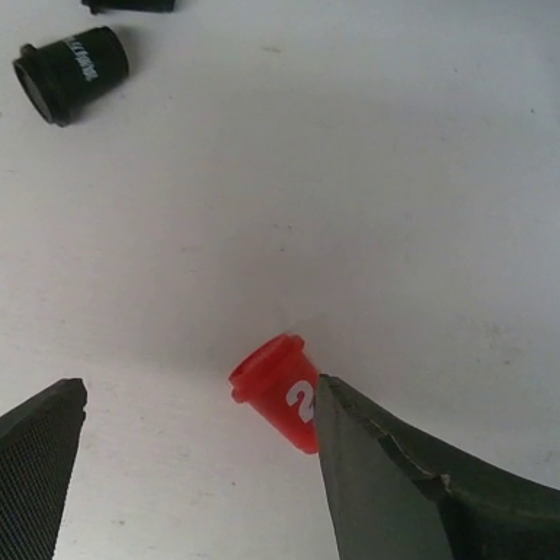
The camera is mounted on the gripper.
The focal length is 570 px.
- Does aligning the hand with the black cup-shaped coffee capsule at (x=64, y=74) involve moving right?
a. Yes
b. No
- b
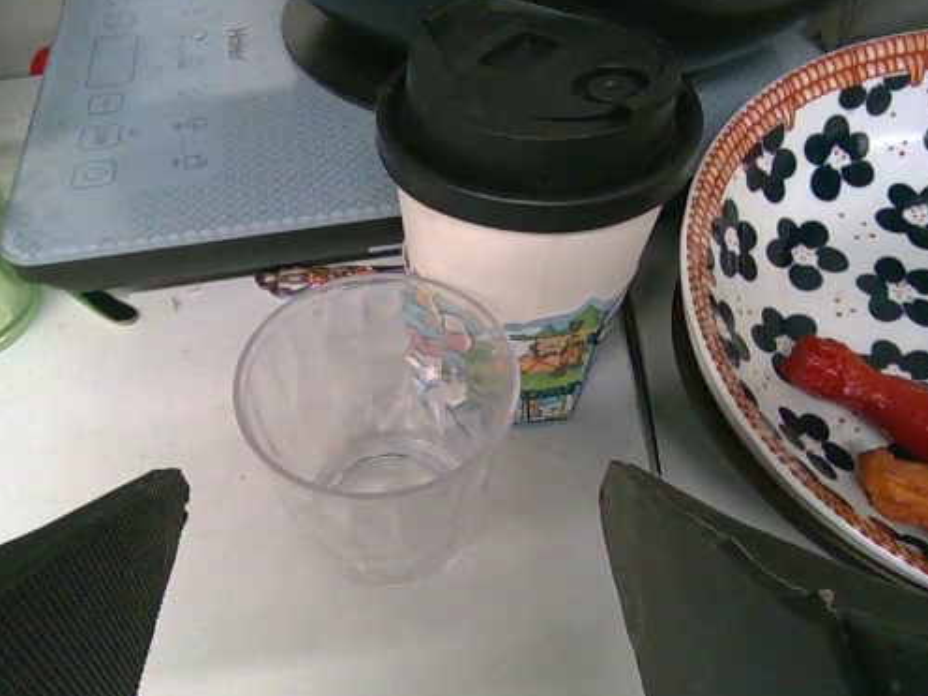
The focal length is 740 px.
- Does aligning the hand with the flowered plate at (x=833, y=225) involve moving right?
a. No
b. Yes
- b
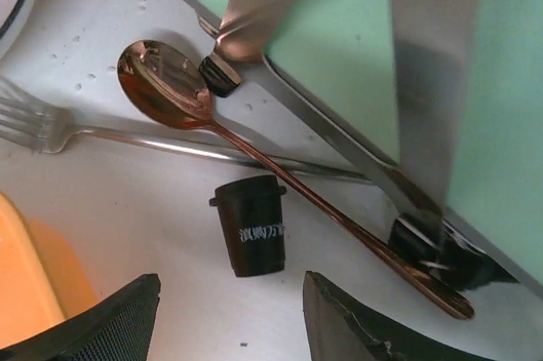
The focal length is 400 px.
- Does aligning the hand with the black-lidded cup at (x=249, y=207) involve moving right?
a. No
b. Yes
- b
